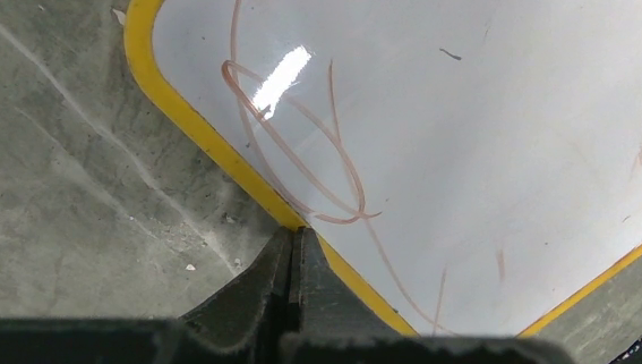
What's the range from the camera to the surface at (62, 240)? 13.2 cm.
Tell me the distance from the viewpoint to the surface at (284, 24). 11.9 cm.
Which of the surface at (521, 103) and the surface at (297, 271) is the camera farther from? The surface at (521, 103).
